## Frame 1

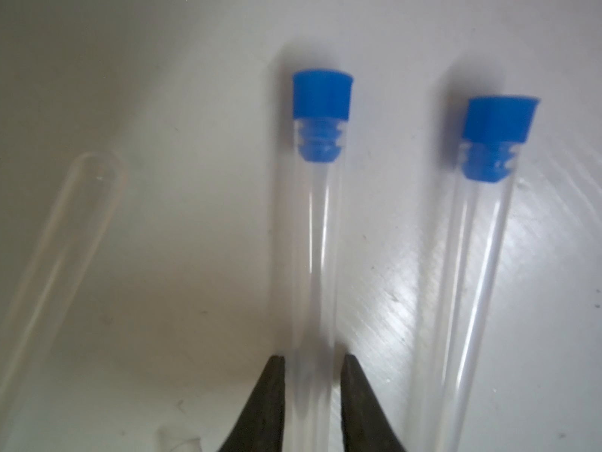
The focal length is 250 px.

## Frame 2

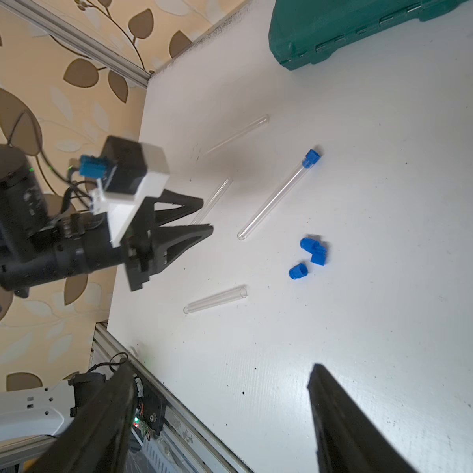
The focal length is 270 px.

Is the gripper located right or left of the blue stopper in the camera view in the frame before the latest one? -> left
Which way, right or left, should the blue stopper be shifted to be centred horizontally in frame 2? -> left
